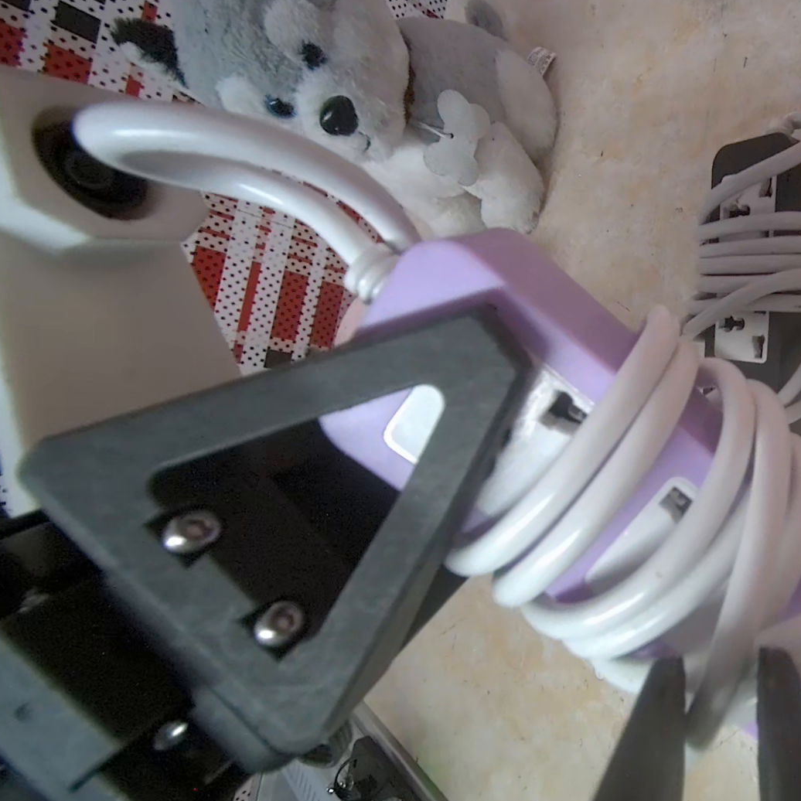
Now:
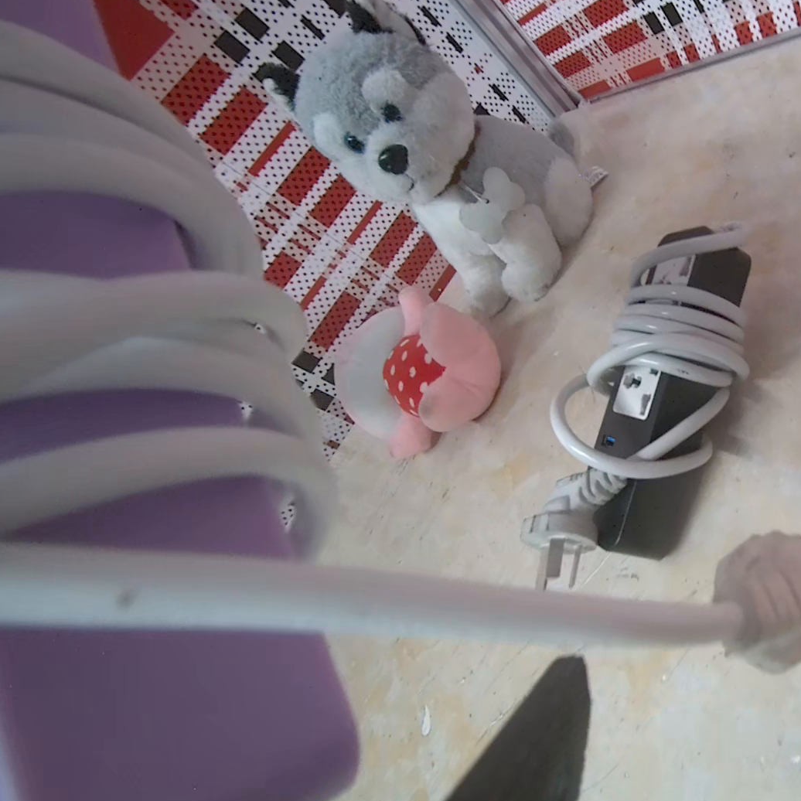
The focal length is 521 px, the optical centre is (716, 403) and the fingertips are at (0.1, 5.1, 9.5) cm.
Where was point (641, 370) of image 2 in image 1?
[743, 312]
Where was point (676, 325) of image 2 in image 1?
[776, 259]
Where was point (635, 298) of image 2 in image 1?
[710, 236]
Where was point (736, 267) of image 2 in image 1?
out of view
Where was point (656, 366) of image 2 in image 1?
[765, 307]
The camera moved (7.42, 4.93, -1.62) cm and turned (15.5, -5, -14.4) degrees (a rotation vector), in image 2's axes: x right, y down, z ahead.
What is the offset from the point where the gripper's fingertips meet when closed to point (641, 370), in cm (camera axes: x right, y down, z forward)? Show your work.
Match in image 1: (743, 312)
Lens distortion: small
Corrected for the turn = (743, 312) rotated by (-15.5, 5, 14.4) degrees = (792, 468)
Shift in x = 792 - 641 = 151 px
Pixels from centre = 792 - 716 = 76 px
Depth = (focal length * move right - pixels from centre * move ahead) / shift = (521 * 7.42 - 76 * (-1.62)) / 151 = (3865.82 - (-123.12)) / 151 = 3988.94 / 151 = 26.4 cm
Right of the camera ≈ -3.8 cm
Down from the camera ≈ -1.5 cm
From the fingertips = (right, down, depth) - fingertips = (-3.8, -1.5, 26.4) - (0.1, 5.1, 9.5) = (-3.9, -6.6, 16.9) cm
Is that point where the fingertips would close? no
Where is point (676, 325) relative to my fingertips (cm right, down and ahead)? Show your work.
Match in image 1: (776, 259)
Lens distortion: small
Corrected for the turn = (776, 259) rotated by (-15.5, 5, 14.4) degrees = (836, 426)
Shift in x = 836 - 676 = 160 px
Pixels from centre = 836 - 716 = 120 px
Depth = (focal length * move right - pixels from centre * move ahead) / shift = (521 * 7.42 - 120 * (-1.62)) / 160 = (3865.82 - (-194.4)) / 160 = 4060.22 / 160 = 25.4 cm
Right of the camera ≈ -1.9 cm
Down from the camera ≈ -3.5 cm
From the fingertips = (right, down, depth) - fingertips = (-1.9, -3.5, 25.4) - (0.1, 5.1, 9.5) = (-2.0, -8.6, 15.9) cm
Is that point where the fingertips would close? no
